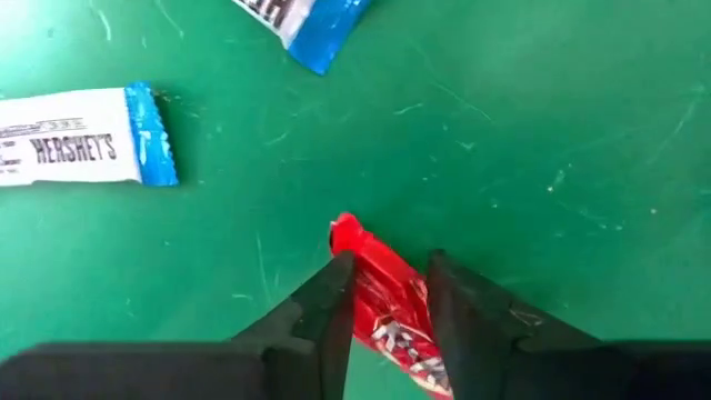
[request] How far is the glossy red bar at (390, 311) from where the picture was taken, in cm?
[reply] 11.0
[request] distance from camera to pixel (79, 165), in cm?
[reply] 12.0
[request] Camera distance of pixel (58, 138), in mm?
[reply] 118
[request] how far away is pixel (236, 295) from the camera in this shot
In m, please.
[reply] 0.132
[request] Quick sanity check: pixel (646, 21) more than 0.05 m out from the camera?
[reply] Yep
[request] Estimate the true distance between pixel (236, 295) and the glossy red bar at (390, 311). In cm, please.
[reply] 5.9
